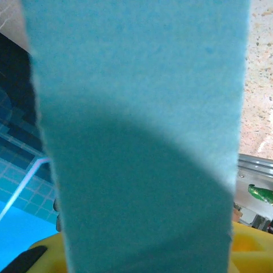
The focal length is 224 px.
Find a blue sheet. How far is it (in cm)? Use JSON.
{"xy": [140, 113], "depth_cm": 4.7}
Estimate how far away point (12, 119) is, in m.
0.652
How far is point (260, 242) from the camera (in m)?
0.063
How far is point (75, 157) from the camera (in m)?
0.047
